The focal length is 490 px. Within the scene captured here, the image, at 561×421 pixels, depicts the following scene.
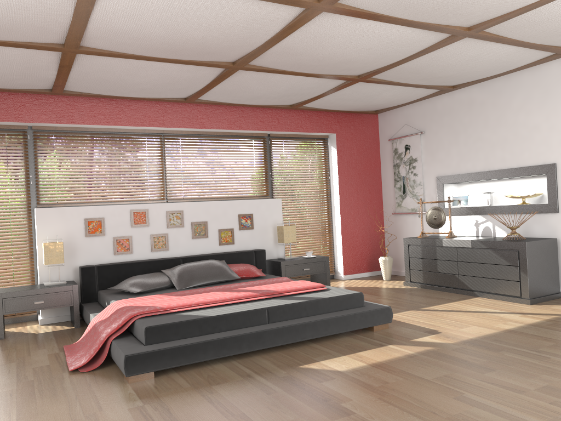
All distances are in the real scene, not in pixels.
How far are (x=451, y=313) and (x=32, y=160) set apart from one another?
4.60m

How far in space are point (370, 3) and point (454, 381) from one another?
2420mm

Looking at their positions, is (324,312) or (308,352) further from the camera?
(324,312)

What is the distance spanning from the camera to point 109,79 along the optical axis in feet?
14.7

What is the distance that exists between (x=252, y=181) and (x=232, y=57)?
2.53 meters

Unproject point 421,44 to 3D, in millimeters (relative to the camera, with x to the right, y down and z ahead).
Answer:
(1181, -1392, 4066)

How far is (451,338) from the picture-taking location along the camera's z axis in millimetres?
3682

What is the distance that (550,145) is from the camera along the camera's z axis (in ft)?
16.5

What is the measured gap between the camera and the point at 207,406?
8.63 feet

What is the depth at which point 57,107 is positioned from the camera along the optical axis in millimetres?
5221

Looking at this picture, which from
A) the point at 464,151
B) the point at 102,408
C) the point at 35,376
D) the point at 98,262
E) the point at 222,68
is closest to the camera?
the point at 102,408

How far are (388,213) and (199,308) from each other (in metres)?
4.18

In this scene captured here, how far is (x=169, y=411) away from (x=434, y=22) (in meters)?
3.18

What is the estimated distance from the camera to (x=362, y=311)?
3951mm

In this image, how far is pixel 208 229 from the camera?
5.90 metres

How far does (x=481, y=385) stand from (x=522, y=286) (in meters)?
2.40

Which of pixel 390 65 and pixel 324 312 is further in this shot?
pixel 390 65

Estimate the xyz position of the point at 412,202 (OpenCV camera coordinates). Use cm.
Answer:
(185, -12, 678)

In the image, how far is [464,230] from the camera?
19.8 ft

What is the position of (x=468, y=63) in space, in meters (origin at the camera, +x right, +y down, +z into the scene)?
(1.77, -1.39, 4.57)

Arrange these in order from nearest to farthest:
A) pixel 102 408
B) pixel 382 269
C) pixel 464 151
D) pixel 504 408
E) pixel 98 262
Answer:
pixel 504 408 → pixel 102 408 → pixel 98 262 → pixel 464 151 → pixel 382 269

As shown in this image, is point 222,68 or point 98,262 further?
point 98,262

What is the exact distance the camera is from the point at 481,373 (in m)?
2.91
